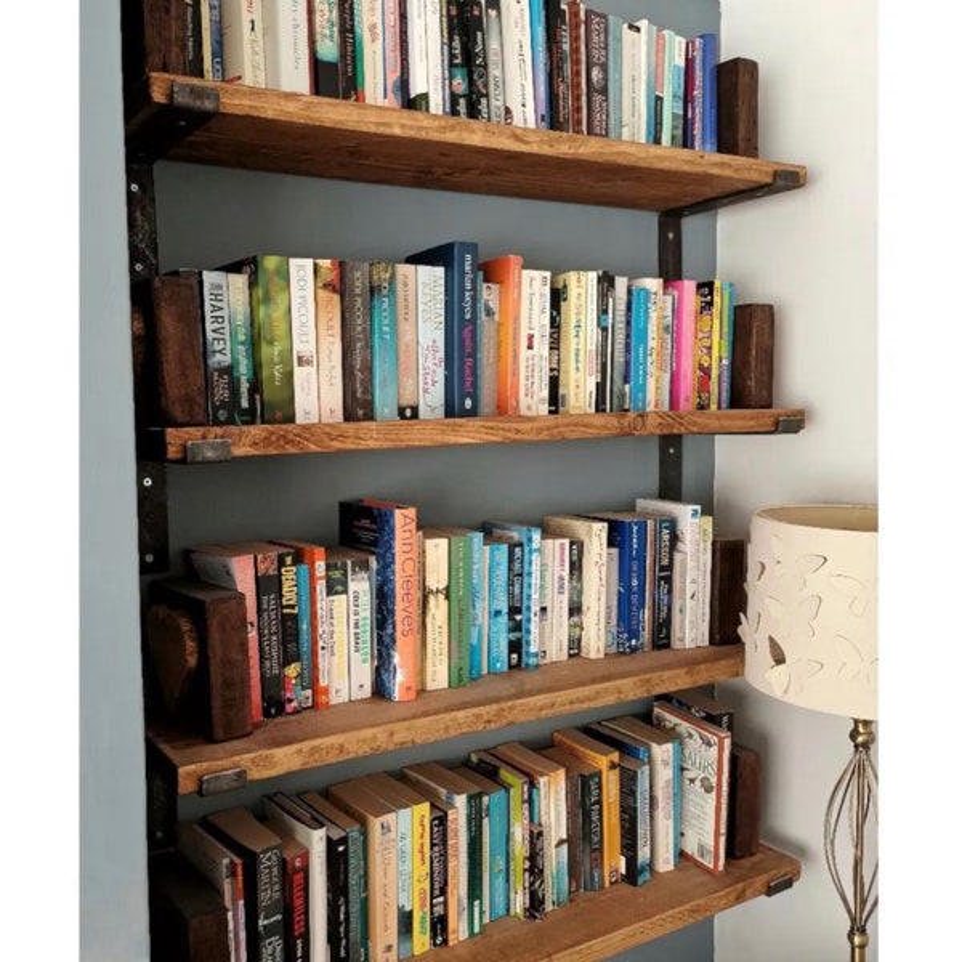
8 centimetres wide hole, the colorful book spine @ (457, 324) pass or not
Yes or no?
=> Yes
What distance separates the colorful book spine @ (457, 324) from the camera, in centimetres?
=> 174.0 centimetres
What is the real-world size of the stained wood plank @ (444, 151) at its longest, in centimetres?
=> 81.2 centimetres
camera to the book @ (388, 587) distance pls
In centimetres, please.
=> 171.2 centimetres
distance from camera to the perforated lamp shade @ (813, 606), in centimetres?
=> 167.9 centimetres
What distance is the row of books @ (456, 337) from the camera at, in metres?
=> 1.741 metres
